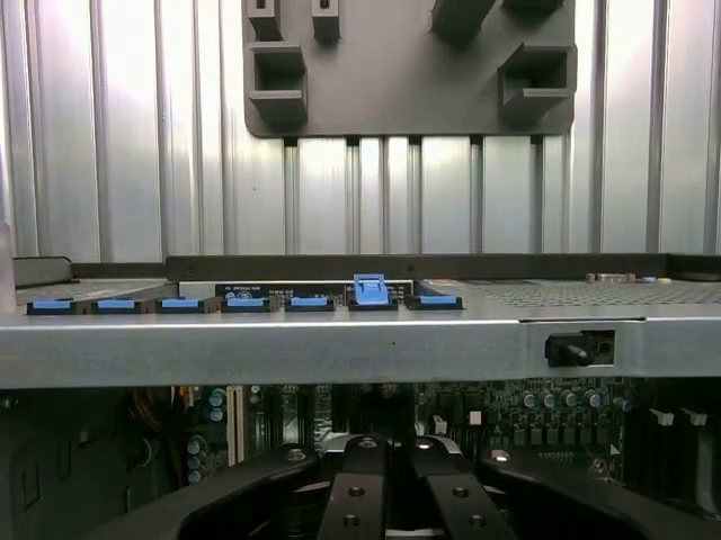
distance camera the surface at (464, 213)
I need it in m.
Around 0.288 meters.

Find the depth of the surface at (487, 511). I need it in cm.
Around 7.8 centimeters.

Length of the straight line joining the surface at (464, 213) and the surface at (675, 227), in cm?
Around 14.2 centimeters.

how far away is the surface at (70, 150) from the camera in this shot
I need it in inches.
Around 11.0 inches.

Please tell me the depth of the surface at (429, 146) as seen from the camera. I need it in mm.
Around 285 millimeters.

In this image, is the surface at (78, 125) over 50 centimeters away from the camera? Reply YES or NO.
NO.

